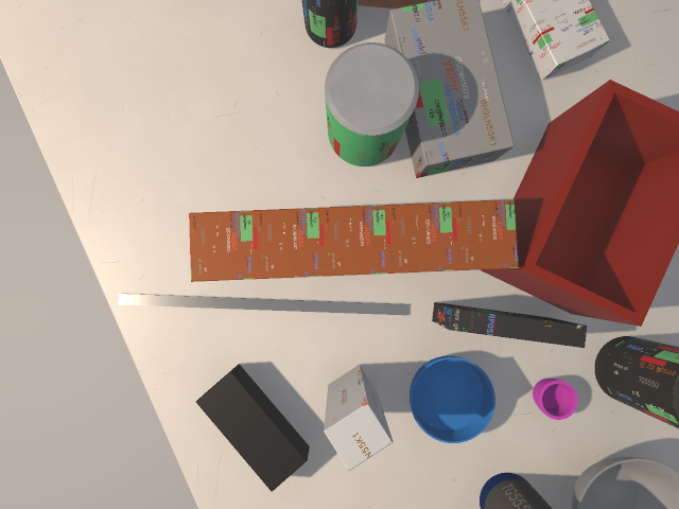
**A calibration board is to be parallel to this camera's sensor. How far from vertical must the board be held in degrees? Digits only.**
88

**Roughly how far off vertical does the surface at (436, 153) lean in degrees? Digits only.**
90

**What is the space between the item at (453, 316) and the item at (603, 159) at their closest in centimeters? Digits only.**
1.3

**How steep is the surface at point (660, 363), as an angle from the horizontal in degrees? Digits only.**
90

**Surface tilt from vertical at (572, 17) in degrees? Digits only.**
90

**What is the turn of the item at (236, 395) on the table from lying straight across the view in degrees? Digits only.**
49

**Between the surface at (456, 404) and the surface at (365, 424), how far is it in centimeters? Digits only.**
15.9

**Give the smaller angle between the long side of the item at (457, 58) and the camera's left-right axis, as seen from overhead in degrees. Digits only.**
77

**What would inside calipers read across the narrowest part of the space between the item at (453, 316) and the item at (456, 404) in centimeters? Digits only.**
2.9

